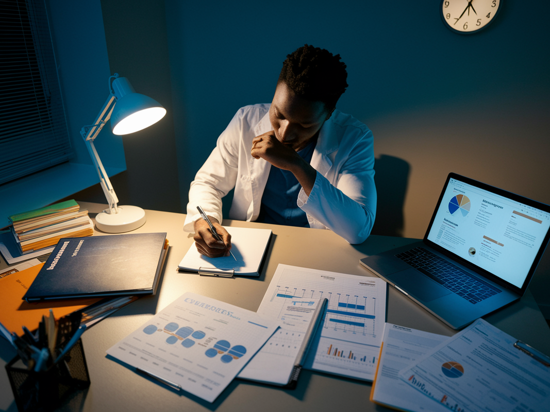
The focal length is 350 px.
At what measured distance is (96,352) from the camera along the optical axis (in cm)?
78

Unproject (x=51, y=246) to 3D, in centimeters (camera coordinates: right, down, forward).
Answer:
(-76, 14, 120)

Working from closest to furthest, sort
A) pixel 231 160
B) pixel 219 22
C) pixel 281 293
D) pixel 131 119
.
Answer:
pixel 281 293 < pixel 131 119 < pixel 231 160 < pixel 219 22

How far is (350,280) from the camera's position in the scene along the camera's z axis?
40.6 inches

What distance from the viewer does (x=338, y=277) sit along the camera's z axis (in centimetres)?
105

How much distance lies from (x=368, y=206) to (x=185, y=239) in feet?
2.25

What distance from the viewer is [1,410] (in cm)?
65

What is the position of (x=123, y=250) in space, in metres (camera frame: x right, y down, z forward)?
(-0.48, 0.14, 1.11)

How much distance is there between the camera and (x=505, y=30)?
1774 millimetres

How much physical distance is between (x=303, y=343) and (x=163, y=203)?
1.95m

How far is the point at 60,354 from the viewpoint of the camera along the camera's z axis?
650mm

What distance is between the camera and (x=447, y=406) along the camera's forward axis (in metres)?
0.65

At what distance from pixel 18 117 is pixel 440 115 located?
222 centimetres

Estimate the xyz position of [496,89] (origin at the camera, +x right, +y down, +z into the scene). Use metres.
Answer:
(1.17, -0.62, 1.88)

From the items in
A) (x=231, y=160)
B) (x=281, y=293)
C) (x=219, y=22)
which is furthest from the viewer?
(x=219, y=22)

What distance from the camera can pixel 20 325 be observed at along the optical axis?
83 centimetres

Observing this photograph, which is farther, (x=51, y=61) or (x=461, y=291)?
(x=51, y=61)

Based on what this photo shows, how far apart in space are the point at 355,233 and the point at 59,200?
1348 mm

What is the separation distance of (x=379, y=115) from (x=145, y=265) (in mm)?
1612

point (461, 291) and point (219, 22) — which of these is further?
point (219, 22)

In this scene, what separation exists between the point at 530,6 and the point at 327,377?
6.54 ft

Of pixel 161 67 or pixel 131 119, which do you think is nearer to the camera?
pixel 131 119

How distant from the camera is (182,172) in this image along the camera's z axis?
2.62m
